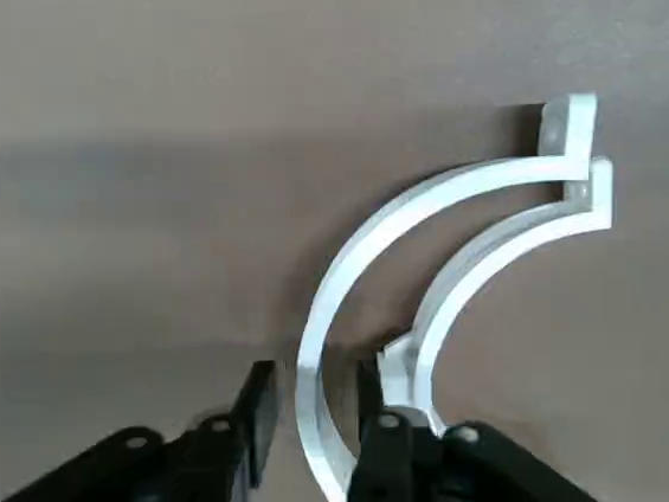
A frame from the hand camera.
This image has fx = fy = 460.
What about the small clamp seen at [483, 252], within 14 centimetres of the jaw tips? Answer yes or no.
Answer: yes
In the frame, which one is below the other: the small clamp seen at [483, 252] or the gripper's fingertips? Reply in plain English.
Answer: In the frame, the gripper's fingertips are below the small clamp seen at [483, 252].
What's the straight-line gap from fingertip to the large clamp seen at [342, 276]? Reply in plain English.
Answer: Measured at the fingertips, my distance to the large clamp seen at [342, 276] is 3.9 centimetres.
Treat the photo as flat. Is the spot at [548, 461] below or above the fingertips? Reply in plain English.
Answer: In the photo, the spot at [548, 461] is below the fingertips.
